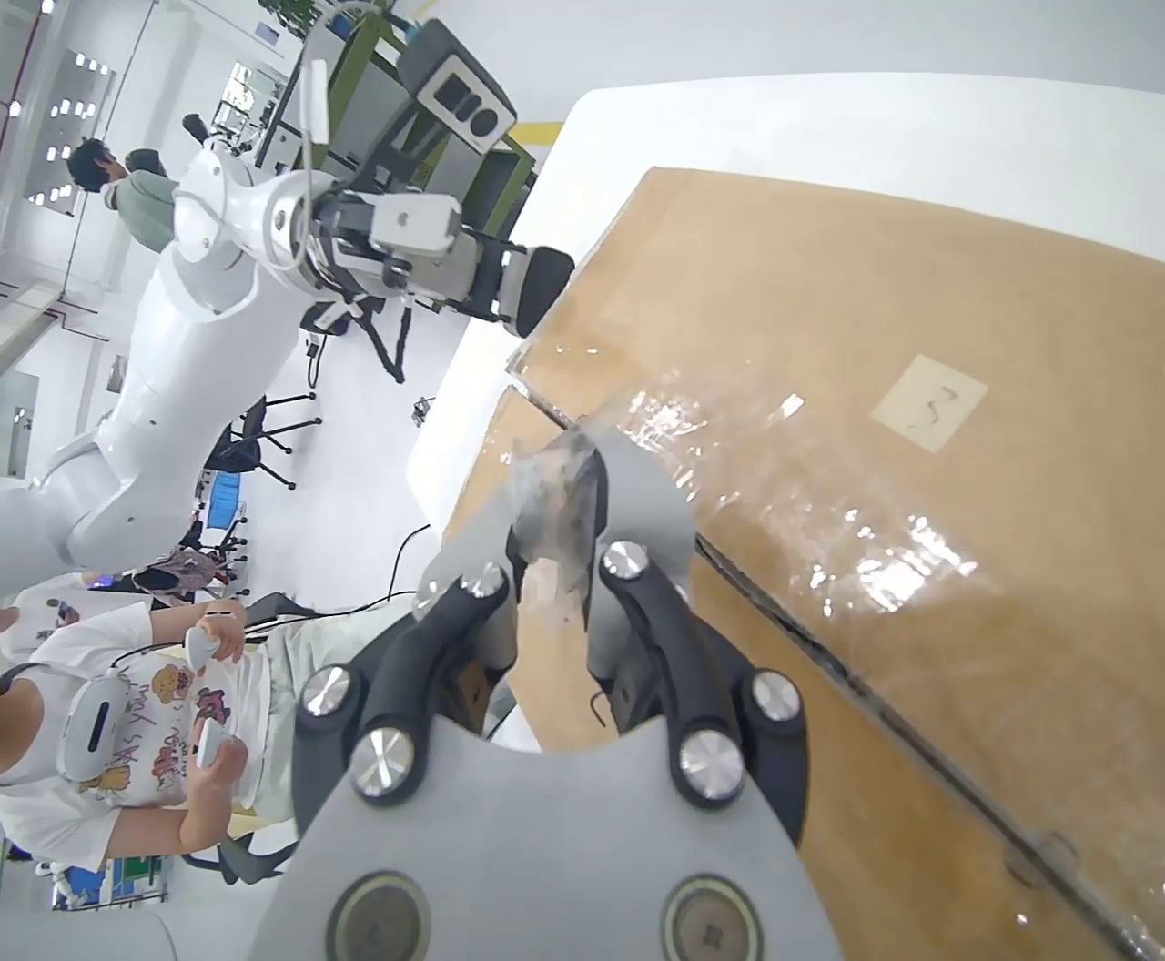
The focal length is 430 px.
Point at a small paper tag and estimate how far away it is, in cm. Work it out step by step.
Position in the image: (929, 403)
Edges: (902, 436), (955, 369)
Apparent size = √((955 − 902)² + (436 − 369)²) = 85 px
Physical size ≈ 2.1 cm
Depth = focal length × physical size / apparent size = 430 × 2.1 / 85 = 10.6 cm
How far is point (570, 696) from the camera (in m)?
0.176
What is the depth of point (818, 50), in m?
1.015
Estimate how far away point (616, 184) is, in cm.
46.8
